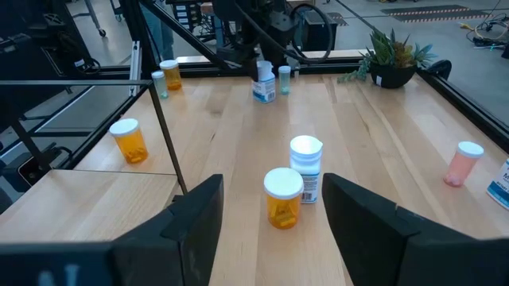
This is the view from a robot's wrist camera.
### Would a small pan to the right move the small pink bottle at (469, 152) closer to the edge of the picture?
No.

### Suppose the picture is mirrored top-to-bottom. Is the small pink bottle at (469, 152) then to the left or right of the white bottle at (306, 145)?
Right.

